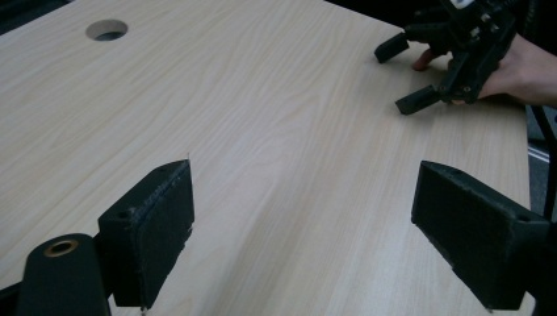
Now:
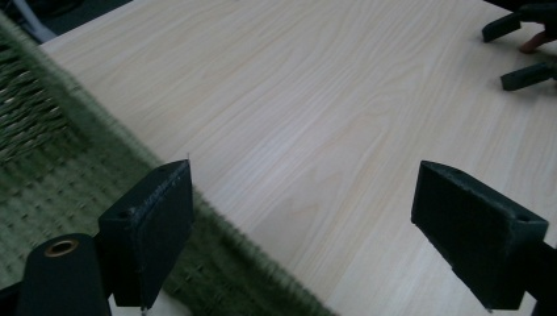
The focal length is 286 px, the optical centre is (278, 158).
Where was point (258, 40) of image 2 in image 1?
[129, 89]
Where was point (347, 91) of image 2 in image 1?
[234, 139]
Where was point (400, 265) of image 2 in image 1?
out of view
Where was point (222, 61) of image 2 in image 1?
[82, 121]
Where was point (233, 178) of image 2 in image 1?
hidden
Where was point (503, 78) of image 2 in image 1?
[398, 103]
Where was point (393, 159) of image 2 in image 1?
[286, 218]
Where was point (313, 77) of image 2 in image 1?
[194, 127]
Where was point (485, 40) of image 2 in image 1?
[379, 61]
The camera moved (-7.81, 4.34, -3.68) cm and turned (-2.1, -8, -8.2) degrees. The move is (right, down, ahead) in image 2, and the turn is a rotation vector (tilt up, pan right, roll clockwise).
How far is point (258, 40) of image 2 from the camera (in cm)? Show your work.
Same point in image 1: (129, 89)
Lens distortion: small
Corrected for the turn = (129, 89) rotated by (2.1, 8, 8.2) degrees = (187, 65)
Shift in x = 187 - 258 = -71 px
Pixels from centre = 187 - 278 = -91 px
Depth = (focal length * move right - pixels from centre * move ahead) / shift = (286 * (-7.81) - (-91) * (-3.68)) / (-71) = (-2233.66 - 334.88) / (-71) = -2568.54 / (-71) = 36.2 cm
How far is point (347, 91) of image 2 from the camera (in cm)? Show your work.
Same point in image 1: (234, 139)
Lens distortion: small
Corrected for the turn = (234, 139) rotated by (2.1, 8, 8.2) degrees = (278, 126)
Shift in x = 278 - 347 = -69 px
Pixels from centre = 278 - 278 = 0 px
Depth = (focal length * move right - pixels from centre * move ahead) / shift = (286 * (-7.81) - 0 * (-3.68)) / (-69) = (-2233.66 - 0) / (-69) = -2233.66 / (-69) = 32.4 cm
